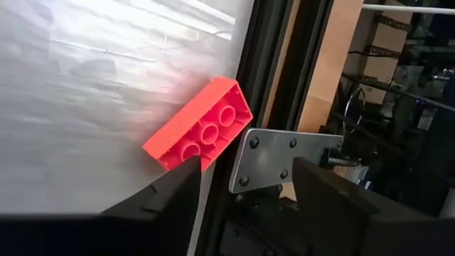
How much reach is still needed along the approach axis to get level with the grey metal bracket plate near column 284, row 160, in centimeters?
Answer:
It's 9 centimetres.
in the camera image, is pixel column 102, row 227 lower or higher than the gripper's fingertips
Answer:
Pixel column 102, row 227 is lower in the camera image.
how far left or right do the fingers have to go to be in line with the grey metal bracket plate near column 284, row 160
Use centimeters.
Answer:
That's 4 centimetres right.
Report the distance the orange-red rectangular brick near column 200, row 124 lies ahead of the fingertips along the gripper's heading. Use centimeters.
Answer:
Still 4 centimetres.
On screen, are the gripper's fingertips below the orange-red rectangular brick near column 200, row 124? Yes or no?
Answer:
Yes.
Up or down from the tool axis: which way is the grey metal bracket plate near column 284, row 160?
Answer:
You'd move down.
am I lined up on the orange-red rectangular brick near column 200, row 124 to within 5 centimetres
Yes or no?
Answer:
yes
